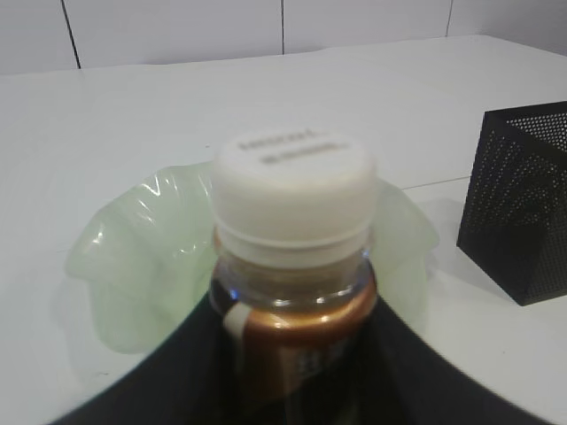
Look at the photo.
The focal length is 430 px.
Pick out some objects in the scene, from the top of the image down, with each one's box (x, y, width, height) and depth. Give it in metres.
- black mesh container: [457, 102, 110, 203], 0.283 m
- pale green bowl: [66, 163, 373, 190], 0.298 m

